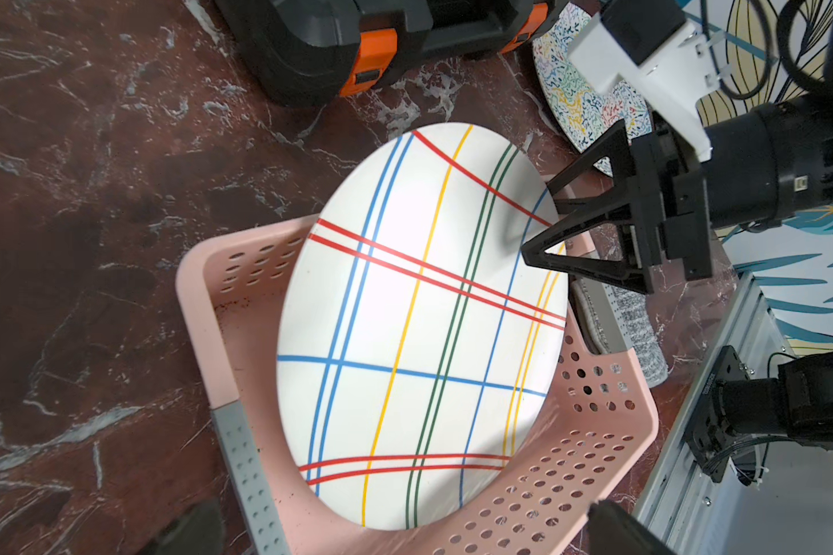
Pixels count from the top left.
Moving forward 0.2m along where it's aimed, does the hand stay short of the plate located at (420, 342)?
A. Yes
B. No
B. No
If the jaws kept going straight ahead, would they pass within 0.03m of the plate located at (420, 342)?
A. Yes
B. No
B. No
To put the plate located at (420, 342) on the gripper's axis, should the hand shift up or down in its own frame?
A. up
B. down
B. down
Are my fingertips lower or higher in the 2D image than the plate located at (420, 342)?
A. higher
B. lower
B. lower
